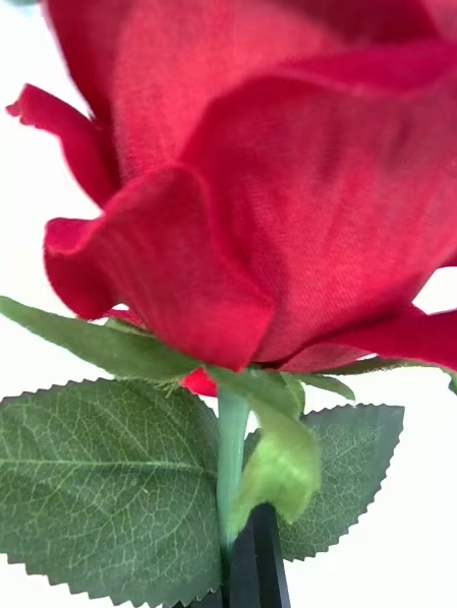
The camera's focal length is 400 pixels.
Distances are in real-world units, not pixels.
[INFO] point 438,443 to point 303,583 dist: 15.3 cm.
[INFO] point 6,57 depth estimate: 24.3 cm.
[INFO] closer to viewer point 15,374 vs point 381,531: Point 15,374.
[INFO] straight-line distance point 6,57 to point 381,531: 42.6 cm.
